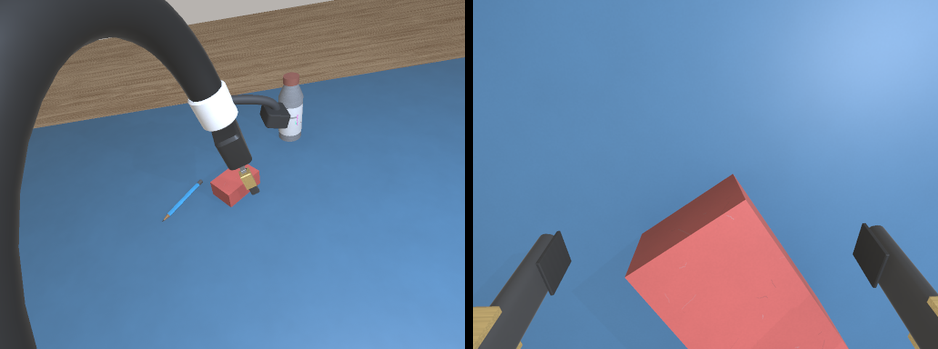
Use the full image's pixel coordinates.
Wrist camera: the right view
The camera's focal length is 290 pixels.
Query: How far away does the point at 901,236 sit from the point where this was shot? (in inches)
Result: 5.2 inches
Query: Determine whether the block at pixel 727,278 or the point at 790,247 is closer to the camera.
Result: the block at pixel 727,278
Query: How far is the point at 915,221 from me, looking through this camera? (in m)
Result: 0.130 meters
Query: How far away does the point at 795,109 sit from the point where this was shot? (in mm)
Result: 115 millimeters
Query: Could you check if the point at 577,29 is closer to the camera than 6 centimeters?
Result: no
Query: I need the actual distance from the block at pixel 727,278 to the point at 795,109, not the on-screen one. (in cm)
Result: 7.0 centimeters
